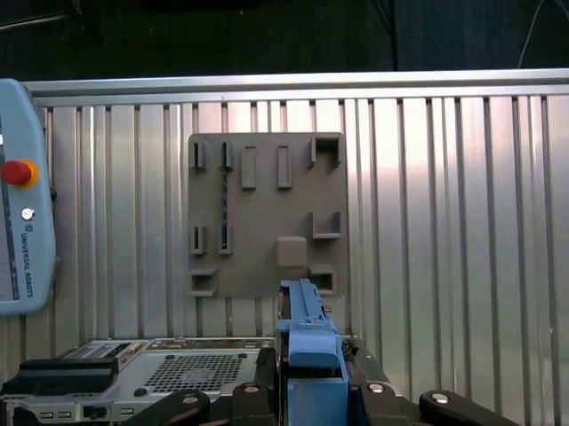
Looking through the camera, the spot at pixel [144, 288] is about 467 millimetres away.
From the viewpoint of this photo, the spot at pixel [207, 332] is 468 millimetres away.
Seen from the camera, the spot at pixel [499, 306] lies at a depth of 471 millimetres.
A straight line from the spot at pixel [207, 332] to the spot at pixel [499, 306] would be 394 millimetres long.
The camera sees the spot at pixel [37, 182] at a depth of 427 millimetres.
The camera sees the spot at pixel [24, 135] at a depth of 429 millimetres.
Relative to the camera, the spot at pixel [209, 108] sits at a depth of 471 millimetres.
